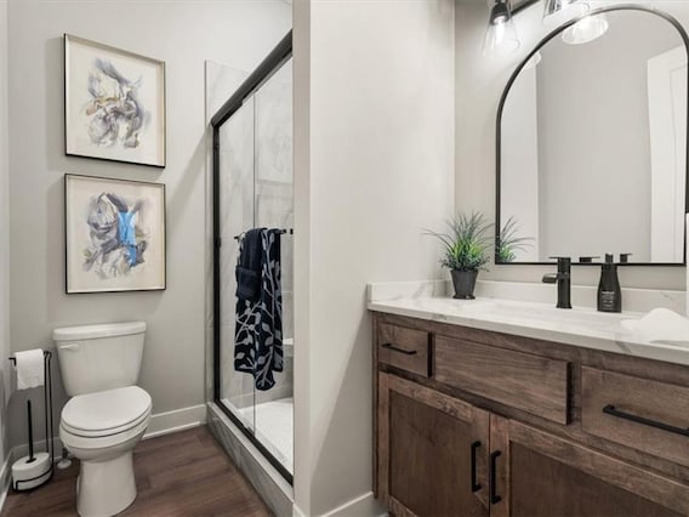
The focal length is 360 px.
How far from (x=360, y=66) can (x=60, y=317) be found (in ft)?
6.85

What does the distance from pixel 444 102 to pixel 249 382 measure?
6.10ft

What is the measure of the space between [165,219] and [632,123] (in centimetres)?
241

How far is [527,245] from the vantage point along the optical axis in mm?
1580

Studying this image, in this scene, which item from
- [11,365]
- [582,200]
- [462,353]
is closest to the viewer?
[462,353]

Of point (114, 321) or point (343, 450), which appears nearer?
point (343, 450)

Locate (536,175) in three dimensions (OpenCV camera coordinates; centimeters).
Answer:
(81, -35, 156)

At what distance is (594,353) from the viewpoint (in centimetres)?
88

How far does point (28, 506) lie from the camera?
160cm

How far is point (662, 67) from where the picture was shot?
1240mm

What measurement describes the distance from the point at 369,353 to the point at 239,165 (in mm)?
1462

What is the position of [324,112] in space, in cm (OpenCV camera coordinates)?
(-8, -55, 136)

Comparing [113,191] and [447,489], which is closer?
[447,489]

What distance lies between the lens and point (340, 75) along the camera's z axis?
1.40m

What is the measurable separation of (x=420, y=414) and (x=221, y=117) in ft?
6.96

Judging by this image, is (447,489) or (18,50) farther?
(18,50)

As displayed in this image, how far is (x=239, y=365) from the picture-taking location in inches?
76.1

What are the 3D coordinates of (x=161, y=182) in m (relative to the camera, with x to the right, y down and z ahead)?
(-1.19, -0.49, 2.30)

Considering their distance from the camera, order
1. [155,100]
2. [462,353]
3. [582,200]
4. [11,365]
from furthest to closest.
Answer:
[155,100] → [11,365] → [582,200] → [462,353]

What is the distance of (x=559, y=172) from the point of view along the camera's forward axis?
1.49 meters

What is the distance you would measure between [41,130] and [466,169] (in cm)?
231

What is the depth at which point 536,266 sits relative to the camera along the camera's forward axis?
1554mm

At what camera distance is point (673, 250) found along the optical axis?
4.01ft
